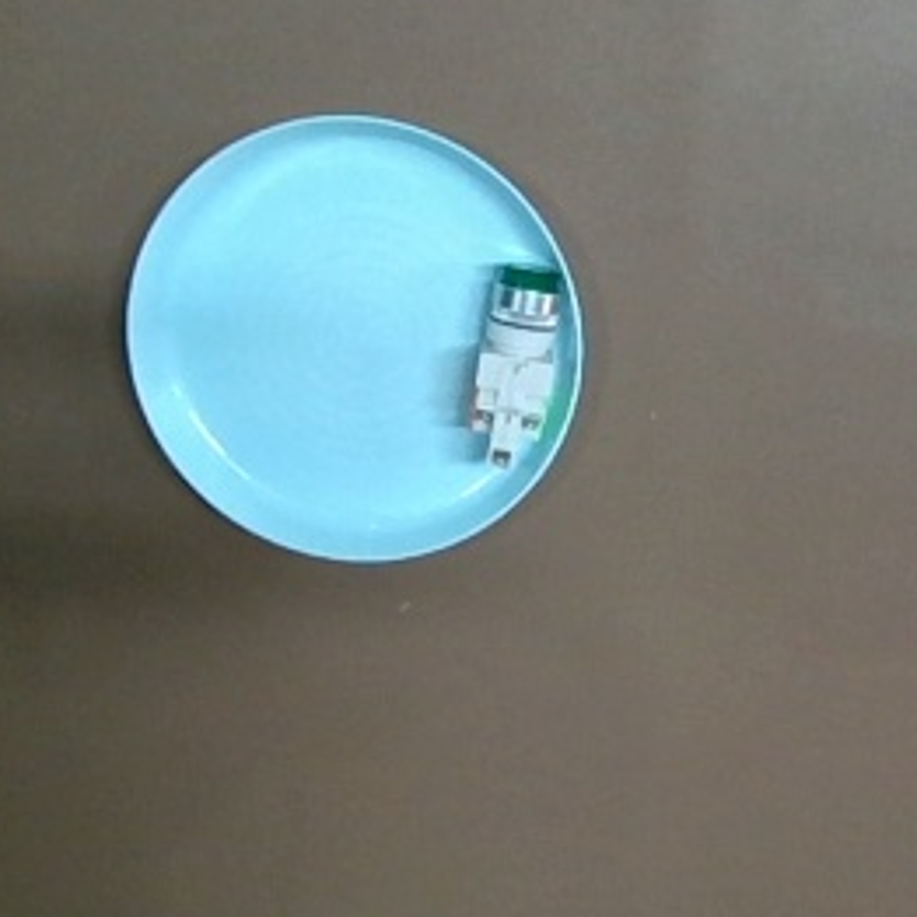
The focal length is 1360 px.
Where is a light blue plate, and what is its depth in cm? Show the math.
Pixel: (309, 302)
Edge pixels: (294, 549), (414, 128)
Apparent size = √((414 - 294)² + (549 - 128)²) = 438 px
Real size ≈ 18.3 cm
Depth = focal length × real size / apparent size = 1360 × 18.3 / 438 = 56.8 cm
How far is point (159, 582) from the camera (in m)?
0.60
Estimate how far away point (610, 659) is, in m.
0.62
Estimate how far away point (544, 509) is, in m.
0.60
